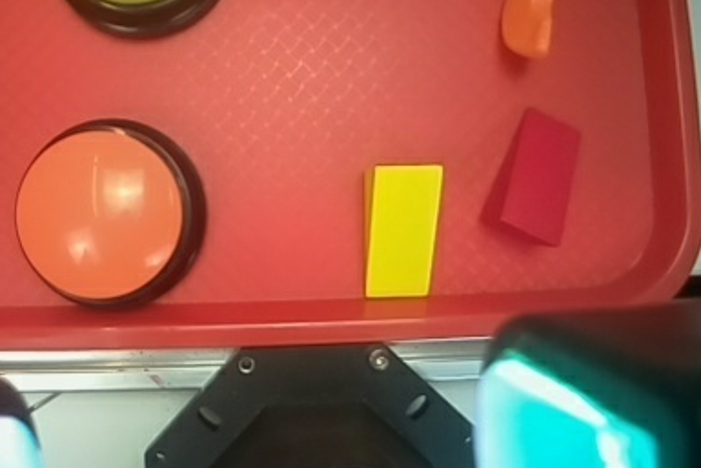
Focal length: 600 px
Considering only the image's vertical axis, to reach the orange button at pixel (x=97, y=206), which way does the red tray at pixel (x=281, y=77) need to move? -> down
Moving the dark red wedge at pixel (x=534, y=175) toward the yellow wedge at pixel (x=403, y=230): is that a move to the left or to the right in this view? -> left
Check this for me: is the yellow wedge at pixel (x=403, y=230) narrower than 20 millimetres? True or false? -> false
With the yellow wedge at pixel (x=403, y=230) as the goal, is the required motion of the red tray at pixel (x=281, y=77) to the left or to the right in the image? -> right
